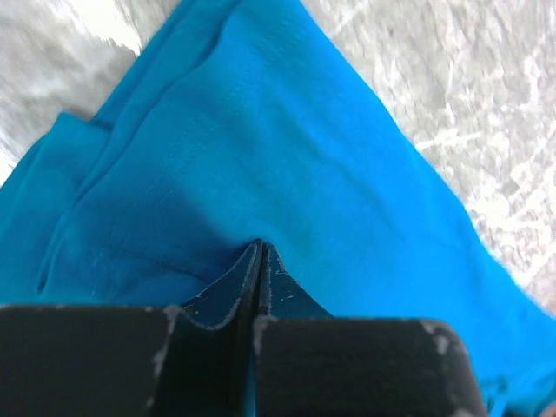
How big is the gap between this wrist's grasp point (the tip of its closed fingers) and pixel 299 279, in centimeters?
3.6

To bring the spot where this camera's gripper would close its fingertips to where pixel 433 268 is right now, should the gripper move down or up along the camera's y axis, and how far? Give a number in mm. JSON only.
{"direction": "down", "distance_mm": 20}

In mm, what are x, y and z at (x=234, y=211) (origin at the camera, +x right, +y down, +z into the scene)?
(-17, 0, 141)

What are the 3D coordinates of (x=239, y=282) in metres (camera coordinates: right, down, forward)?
(-0.011, 0.021, 0.097)

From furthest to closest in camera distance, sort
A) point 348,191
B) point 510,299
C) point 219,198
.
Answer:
point 510,299 > point 348,191 > point 219,198

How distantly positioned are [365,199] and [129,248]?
0.113 m

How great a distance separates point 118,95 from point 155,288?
7.5cm

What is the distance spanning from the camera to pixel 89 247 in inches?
4.69

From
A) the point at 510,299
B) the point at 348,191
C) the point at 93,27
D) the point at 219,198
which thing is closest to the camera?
the point at 93,27

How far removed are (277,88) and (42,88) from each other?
3.03 inches

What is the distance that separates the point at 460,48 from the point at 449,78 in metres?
0.015

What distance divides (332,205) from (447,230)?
0.310 ft

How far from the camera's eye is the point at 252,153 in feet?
0.445

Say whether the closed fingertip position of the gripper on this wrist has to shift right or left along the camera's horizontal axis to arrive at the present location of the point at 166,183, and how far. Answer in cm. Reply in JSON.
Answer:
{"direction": "left", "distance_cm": 3.4}

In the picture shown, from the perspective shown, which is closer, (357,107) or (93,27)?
(93,27)

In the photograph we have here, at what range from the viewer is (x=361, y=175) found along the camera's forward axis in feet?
0.541

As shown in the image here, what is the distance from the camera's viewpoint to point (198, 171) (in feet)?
0.418

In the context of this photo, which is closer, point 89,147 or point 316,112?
point 89,147

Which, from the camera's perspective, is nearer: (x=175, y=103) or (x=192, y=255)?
(x=175, y=103)

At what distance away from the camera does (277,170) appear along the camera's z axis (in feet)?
0.474

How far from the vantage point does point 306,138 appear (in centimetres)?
14.4

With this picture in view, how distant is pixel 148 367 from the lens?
0.031 meters

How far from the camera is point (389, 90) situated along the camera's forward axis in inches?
6.30

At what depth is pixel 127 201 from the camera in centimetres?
11.9

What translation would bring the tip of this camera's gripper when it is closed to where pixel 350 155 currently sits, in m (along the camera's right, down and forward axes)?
(0.040, -0.043, 0.008)

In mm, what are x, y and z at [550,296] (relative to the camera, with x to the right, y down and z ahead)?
(278, 87, 342)

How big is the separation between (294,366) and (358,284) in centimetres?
17.7
